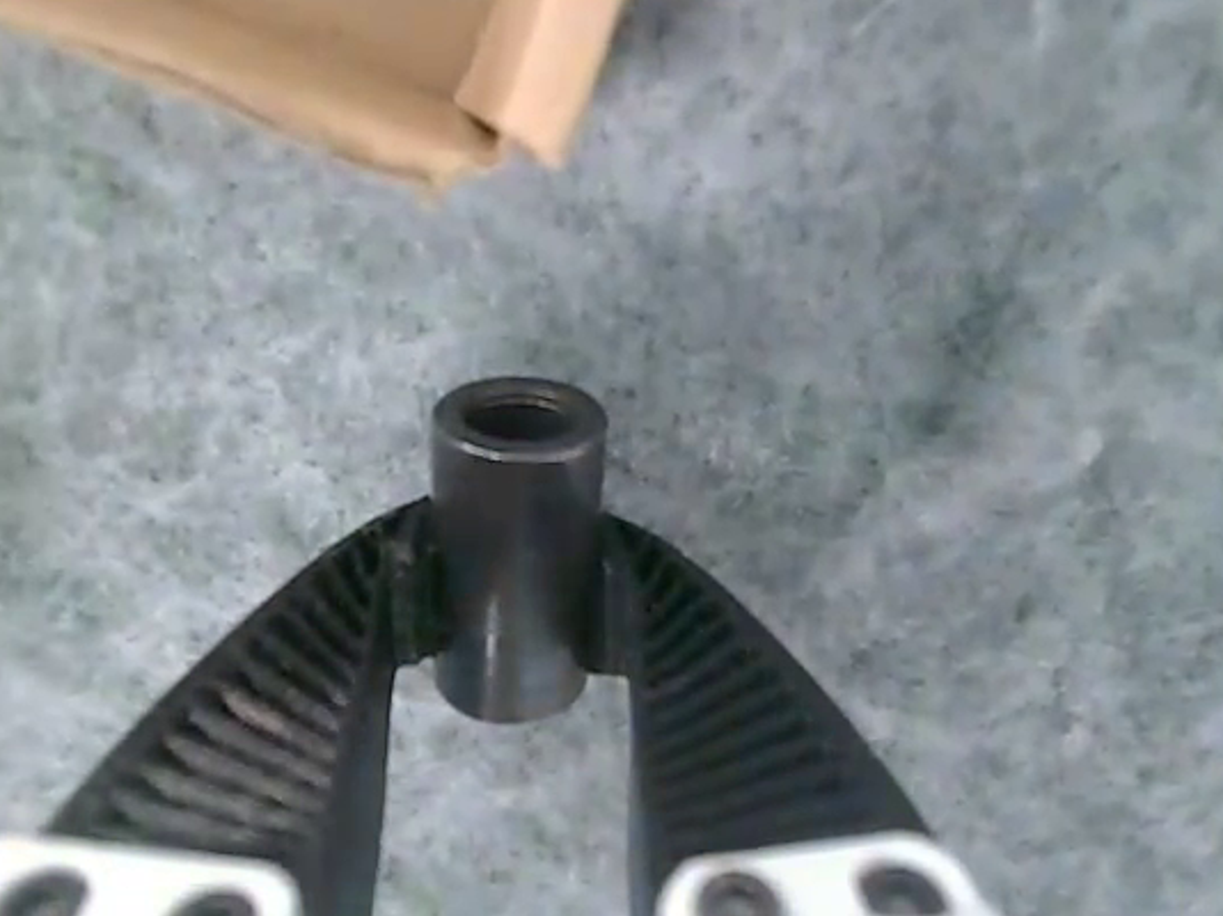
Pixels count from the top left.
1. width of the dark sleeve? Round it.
about 2 centimeters
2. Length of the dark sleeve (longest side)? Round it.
about 4 centimeters
